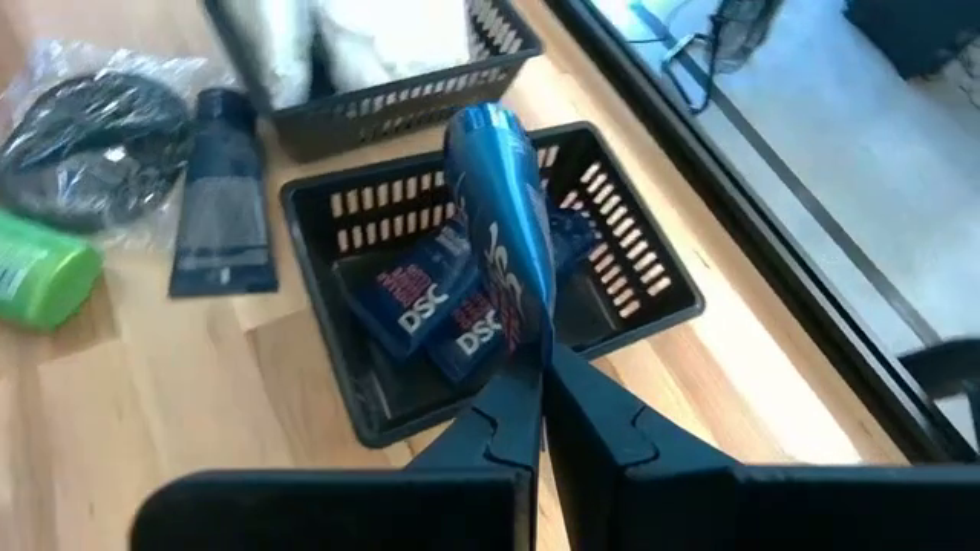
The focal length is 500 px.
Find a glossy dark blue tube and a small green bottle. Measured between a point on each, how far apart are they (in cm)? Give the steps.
Glossy dark blue tube: at (492, 158), depth ≈ 13.0 cm
Small green bottle: at (49, 260), depth ≈ 19.5 cm
Difference in the image plane ≈ 17.8 cm
Depth difference = 19.5 − 13.0 = 6.5 cm
Total distance = √(difference in the image plane² + depth difference²) = √(17.8² + 6.5²) = 18.9 cm
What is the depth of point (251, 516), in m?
0.035
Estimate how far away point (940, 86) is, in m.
2.079
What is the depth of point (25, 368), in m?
0.197
